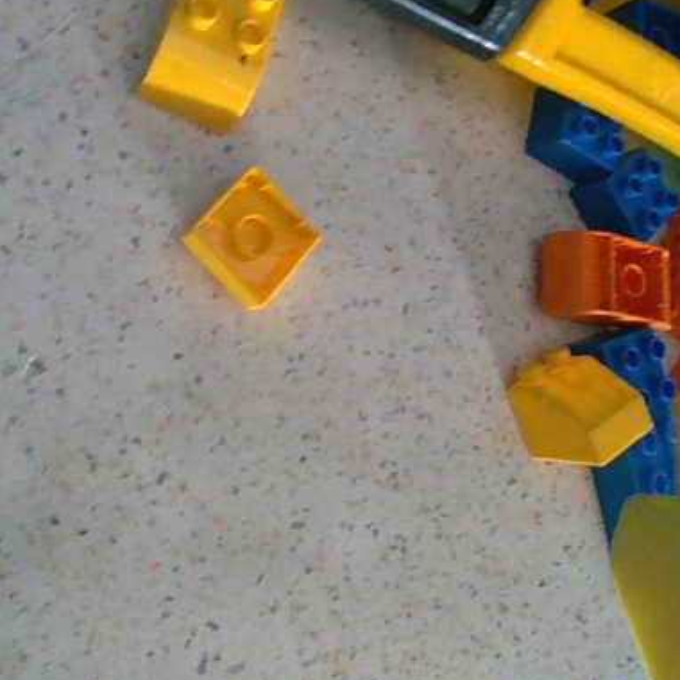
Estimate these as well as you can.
To put the blue lego at [571, 138] at the image centre by sliding the object itself, should it move left or right?
Options: right | left
left
If a horizontal line swept up the image from its bottom edge, which would it touch first, the yellow brick at [580, 416] or the blue lego at [571, 138]?
Options: the yellow brick | the blue lego
the yellow brick
For the yellow brick at [580, 416] to stay on its side of the gripper but get farther away, must it move left or right in the camera's view?
Options: right | left
right
If you were moving the yellow brick at [580, 416] instead, would you move it left or right, as the camera sees it, to put it dead centre?
Options: left | right
left
Taking leftward in the camera view as positive, is the sideways position of the blue lego at [571, 138] minus that of the gripper negative or positive?
Options: negative | positive
negative
